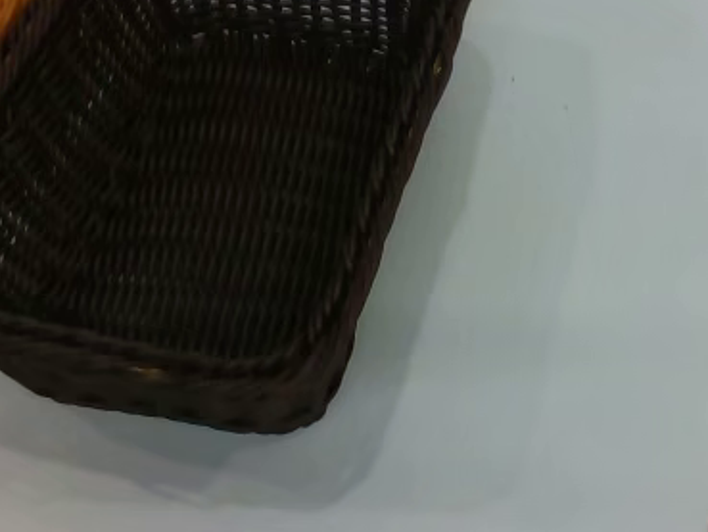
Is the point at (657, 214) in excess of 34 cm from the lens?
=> yes
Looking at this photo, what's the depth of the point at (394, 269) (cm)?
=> approximately 57 cm
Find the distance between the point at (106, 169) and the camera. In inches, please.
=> approximately 24 in
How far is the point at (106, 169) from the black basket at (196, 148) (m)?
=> approximately 0.05 m
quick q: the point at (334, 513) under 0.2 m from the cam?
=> no
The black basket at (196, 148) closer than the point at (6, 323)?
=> no
